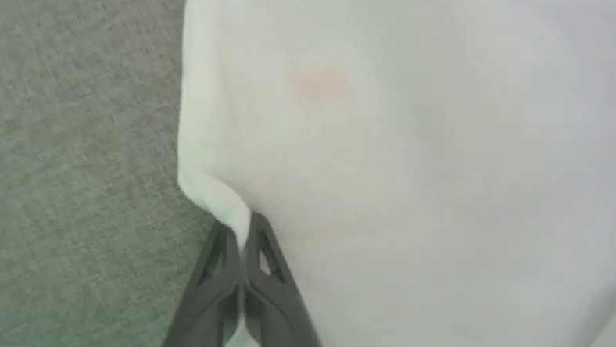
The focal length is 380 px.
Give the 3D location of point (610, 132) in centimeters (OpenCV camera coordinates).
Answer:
(9.3, -1.3, 12.8)

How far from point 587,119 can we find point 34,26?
0.170m

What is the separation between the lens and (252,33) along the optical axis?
10.9 cm

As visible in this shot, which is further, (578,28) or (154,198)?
(578,28)

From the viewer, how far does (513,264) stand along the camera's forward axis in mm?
120

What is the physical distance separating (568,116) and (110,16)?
0.142 meters

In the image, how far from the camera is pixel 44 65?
0.100 meters

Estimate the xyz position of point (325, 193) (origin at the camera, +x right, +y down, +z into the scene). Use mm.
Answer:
(5, 6, 109)

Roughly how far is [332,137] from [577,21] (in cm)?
9.1

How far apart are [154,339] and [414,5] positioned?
12.1cm

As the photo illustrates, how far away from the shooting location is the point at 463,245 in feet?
0.386

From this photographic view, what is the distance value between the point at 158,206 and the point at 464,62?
9.9cm

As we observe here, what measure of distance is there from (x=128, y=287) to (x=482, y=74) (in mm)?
119

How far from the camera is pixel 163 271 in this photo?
0.099m

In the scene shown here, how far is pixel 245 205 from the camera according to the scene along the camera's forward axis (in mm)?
105

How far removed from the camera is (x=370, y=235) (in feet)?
0.368

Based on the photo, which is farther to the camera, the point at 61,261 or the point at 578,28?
the point at 578,28

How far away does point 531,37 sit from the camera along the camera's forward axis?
127 millimetres

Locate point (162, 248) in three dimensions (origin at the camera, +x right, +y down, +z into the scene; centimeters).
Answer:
(-3.9, 2.1, 9.9)

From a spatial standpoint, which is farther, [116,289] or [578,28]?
[578,28]

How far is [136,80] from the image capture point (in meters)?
0.104
